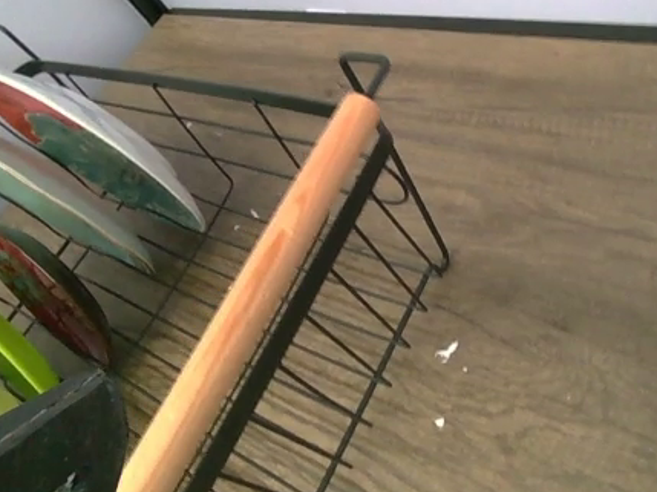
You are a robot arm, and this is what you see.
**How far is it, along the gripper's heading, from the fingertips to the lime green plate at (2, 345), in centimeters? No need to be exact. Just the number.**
25

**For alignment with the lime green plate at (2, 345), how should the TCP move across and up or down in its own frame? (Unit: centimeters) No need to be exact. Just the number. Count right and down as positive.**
[-27, 20]

